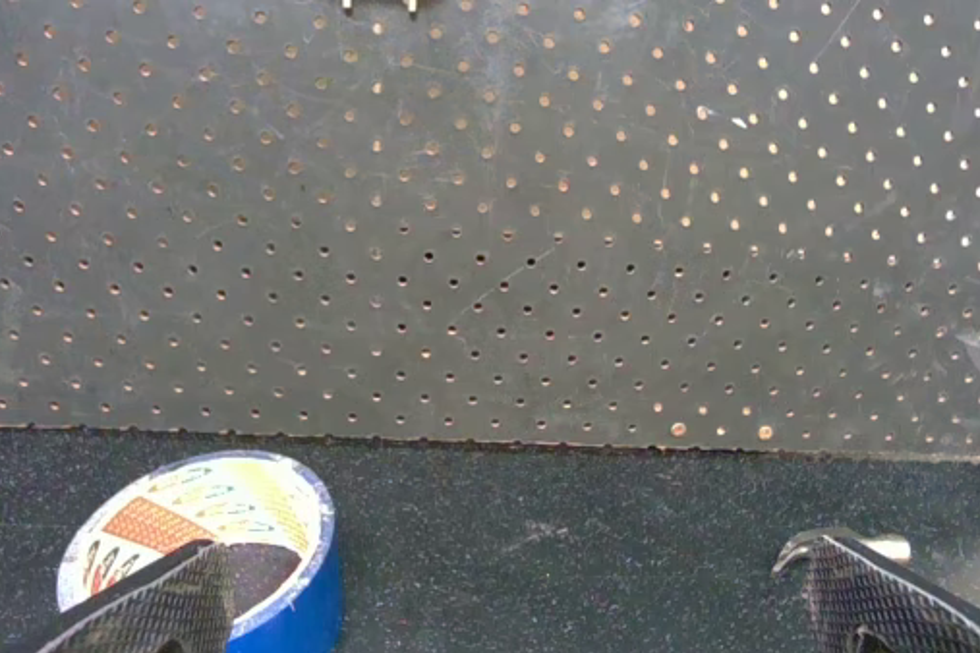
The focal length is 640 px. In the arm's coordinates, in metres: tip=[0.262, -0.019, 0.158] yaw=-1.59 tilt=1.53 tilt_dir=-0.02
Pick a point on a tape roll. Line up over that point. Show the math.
Tape roll: at (242, 499)
Spot straight below the gripper: below the picture
Offset right in the picture ≈ -0.110 m
Offset up in the picture ≈ 0.127 m
Picture right, in the arm's axes = (cos(yaw), sin(yaw)) = (cos(-1.59), sin(-1.59)) = (-0.019, -1.000)
Picture up, in the arm's axes = (-sin(yaw), cos(yaw)) = (1.000, -0.019)
Move = offset right × picture right + offset up × picture up = -0.110 × (-0.019, -1.000) + 0.127 × (1.000, -0.019) = (0.129, 0.108) m
New position = tip + move = (0.262, -0.019) + (0.129, 0.108) = (0.391, 0.089) m
Length of the move = √(0.129² + 0.108²) = 0.168 m
Lined up to begin with (within 0.02 m)? 0.168 ≥ 0.02, so no
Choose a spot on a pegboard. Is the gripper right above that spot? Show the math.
Pegboard: at (625, 223)
Spot straight below the gripper: below the picture
Offset right in the picture ≈ 0.049 m
Offset up in the picture ≈ 0.235 m
Picture right, in the arm's axes = (cos(yaw), sin(yaw)) = (cos(-1.59), sin(-1.59)) = (-0.019, -1.000)
Picture up, in the arm's axes = (-sin(yaw), cos(yaw)) = (1.000, -0.019)
Move = offset right × picture right + offset up × picture up = 0.049 × (-0.019, -1.000) + 0.235 × (1.000, -0.019) = (0.234, -0.053) m
New position = tip + move = (0.262, -0.019) + (0.234, -0.053) = (0.496, -0.072) m
Length of the move = √(0.234² + (-0.053)²) = 0.240 m
Lined up (within 0.02 m)? 0.240 ≥ 0.02, so no
